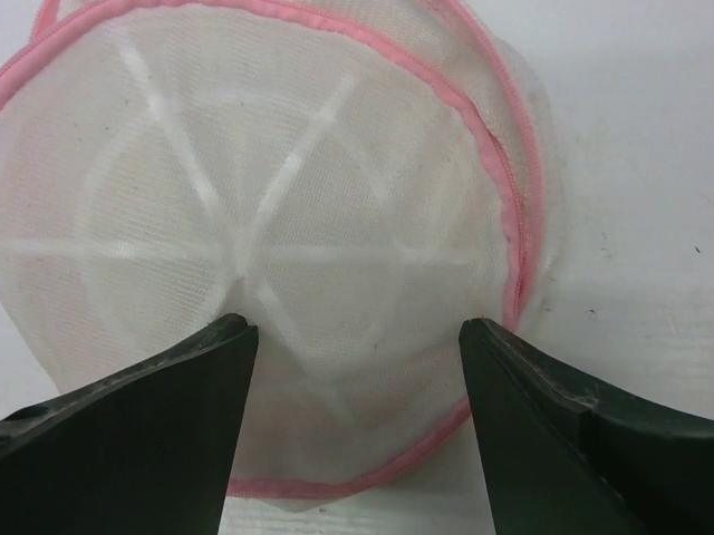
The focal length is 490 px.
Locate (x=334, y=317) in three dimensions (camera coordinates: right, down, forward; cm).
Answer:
(-0.7, 1.6, 15.5)

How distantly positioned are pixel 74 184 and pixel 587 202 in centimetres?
17.2

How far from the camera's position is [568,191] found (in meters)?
0.17

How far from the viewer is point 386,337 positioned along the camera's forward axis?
0.500ft

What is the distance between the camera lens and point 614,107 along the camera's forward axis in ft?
0.55

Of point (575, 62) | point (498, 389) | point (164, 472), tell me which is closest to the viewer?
point (164, 472)

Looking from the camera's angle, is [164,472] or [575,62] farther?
[575,62]

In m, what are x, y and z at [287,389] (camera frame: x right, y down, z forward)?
(-0.022, 0.039, 0.155)

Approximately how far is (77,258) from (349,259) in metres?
0.09

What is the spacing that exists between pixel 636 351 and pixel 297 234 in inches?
4.55

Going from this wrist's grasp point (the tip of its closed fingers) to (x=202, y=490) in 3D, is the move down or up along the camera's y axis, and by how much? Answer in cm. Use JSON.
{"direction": "down", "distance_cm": 3.0}

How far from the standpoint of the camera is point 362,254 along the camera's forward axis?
154 millimetres

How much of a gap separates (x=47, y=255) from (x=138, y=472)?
11.6cm

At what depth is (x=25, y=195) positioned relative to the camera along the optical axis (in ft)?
0.53

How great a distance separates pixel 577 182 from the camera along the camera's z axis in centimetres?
16.5

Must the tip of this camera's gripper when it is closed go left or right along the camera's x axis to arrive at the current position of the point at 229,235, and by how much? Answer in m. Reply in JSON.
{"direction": "left", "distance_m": 0.041}

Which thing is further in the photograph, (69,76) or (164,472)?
(69,76)

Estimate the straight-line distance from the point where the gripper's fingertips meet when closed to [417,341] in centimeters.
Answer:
2.0

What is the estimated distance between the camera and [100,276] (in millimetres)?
160

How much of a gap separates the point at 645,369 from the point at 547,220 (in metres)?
0.06

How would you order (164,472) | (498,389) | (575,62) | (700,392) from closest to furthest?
(164,472)
(498,389)
(700,392)
(575,62)

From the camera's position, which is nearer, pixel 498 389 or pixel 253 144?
pixel 498 389

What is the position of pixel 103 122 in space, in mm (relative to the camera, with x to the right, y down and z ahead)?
(-83, -48, 159)

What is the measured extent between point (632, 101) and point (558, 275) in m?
0.07

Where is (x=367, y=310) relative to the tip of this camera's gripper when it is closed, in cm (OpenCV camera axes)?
(0.4, -0.4, 0.4)

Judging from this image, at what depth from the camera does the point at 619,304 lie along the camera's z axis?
15.6 centimetres

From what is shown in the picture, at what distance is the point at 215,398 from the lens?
4.46 inches
